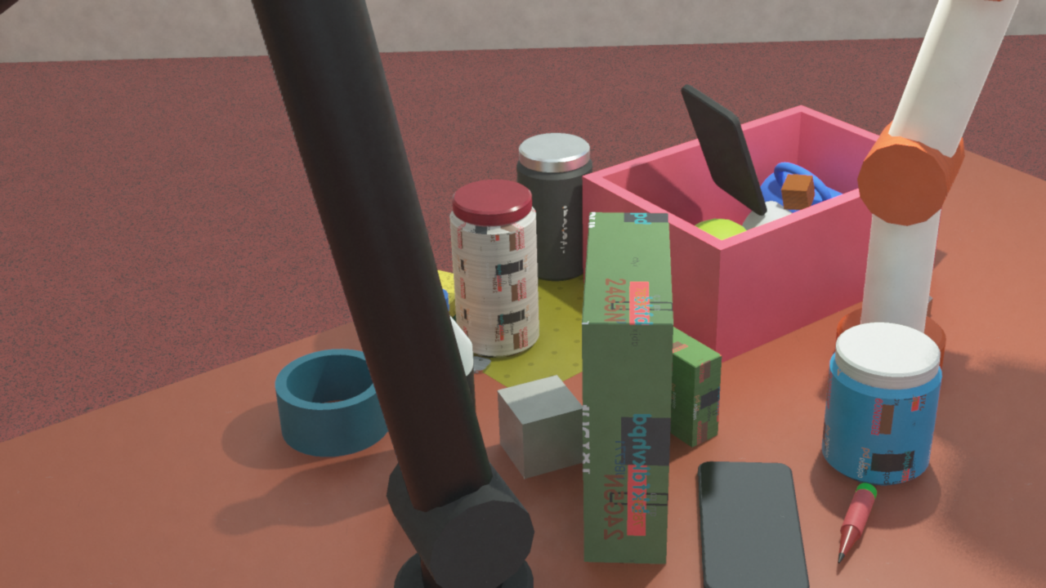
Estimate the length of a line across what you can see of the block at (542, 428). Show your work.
Actual size ≈ 7.4 cm
Edges: (530, 382), (553, 470)
Size in pixels = √((553 - 530)² + (470 - 382)²) = 91 px
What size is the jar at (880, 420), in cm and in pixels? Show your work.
Actual size ≈ 12.9 cm
Edges: (874, 484), (890, 323)
Size in pixels = √((890 - 874)² + (484 - 323)²) = 162 px
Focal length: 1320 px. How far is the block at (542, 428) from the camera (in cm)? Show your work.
Depth = focal length × actual size / size in pixels = 1320 × 7.4 / 91 = 107.3 cm
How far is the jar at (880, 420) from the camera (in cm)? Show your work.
Depth = focal length × actual size / size in pixels = 1320 × 12.9 / 162 = 105.1 cm
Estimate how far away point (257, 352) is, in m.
2.492
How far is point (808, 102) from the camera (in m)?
3.513
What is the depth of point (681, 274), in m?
1.215
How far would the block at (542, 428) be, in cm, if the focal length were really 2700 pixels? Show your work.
Depth = focal length × actual size / size in pixels = 2700 × 7.4 / 91 = 219.6 cm
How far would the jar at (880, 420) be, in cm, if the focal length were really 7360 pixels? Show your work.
Depth = focal length × actual size / size in pixels = 7360 × 12.9 / 162 = 586.1 cm
